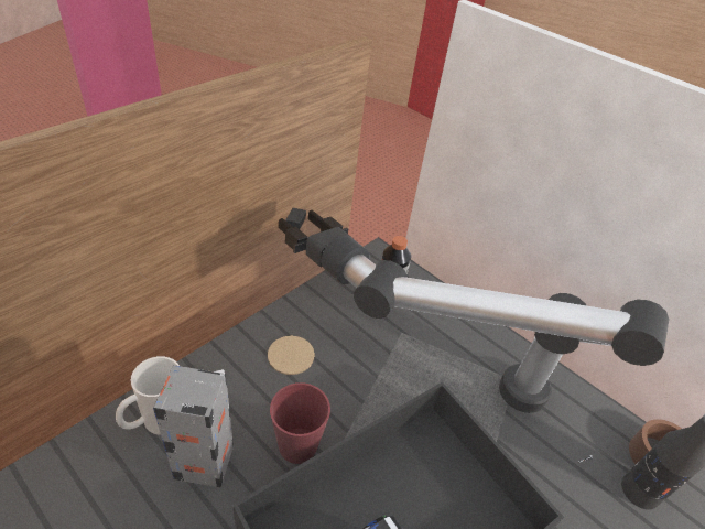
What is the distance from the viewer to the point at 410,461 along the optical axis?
2.811 ft

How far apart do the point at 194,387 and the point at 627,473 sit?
0.702 meters

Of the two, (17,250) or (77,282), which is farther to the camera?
(77,282)

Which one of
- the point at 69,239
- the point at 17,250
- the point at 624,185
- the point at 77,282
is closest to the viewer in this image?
the point at 17,250

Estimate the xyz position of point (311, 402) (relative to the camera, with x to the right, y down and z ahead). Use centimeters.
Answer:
(-6.5, 21.8, 83.5)

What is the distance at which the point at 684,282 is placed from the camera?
94.0cm

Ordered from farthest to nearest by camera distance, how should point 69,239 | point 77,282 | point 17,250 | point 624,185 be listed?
point 624,185
point 77,282
point 69,239
point 17,250

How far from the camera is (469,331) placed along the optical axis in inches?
42.36

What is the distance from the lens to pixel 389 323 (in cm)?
107.0

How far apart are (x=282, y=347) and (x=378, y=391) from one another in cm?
19.7

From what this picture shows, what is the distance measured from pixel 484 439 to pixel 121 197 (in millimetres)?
674

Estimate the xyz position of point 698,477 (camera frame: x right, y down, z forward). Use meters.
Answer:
(0.582, 0.358, 0.890)

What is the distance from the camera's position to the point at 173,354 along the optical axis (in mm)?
1107

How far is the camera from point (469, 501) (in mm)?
818

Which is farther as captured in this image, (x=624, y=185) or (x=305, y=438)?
(x=624, y=185)

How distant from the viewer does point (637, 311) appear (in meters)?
0.772

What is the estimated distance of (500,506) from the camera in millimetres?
818

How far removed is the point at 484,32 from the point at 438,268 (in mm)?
582

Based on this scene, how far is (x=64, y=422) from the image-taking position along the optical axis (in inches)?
38.64

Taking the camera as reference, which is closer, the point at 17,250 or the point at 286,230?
the point at 17,250

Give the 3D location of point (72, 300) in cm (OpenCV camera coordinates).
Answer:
(-44.6, 5.7, 84.4)

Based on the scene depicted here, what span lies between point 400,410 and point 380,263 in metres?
0.237

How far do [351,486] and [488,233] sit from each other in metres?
0.644
